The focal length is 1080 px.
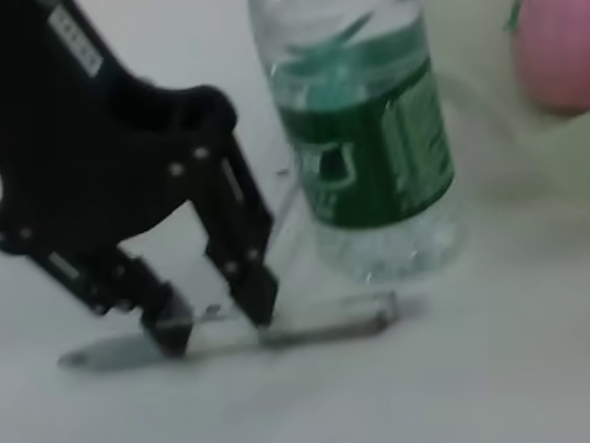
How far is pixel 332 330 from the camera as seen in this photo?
40.8 centimetres

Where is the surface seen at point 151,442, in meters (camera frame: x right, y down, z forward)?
(-0.053, 0.081, 0.394)

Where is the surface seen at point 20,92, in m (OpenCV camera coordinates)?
(-0.079, -0.037, 0.312)

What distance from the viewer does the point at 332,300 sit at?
0.42 m

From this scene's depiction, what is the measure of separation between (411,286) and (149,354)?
0.11 m

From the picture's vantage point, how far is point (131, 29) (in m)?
0.71

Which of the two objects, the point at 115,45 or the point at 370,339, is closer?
the point at 370,339

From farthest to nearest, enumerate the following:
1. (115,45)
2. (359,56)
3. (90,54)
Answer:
(115,45)
(359,56)
(90,54)

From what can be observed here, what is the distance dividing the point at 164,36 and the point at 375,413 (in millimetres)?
382

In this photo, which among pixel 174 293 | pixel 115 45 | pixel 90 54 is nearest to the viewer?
pixel 90 54

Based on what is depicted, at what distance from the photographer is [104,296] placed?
393 mm

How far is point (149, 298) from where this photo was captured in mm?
406

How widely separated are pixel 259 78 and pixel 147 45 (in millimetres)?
113

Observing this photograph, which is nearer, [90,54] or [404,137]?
[90,54]

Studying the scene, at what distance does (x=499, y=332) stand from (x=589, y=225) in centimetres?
6.6

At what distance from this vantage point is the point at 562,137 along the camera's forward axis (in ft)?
1.28

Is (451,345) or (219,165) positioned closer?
(219,165)

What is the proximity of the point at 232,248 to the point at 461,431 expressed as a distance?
3.86 inches

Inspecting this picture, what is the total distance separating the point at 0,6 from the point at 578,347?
219 mm

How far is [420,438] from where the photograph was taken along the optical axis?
36.1 cm

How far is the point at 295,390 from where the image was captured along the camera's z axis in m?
0.40

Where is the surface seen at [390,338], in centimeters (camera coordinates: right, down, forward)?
(3.6, 4.4, 40.4)

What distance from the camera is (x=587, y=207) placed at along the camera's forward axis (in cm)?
43.7
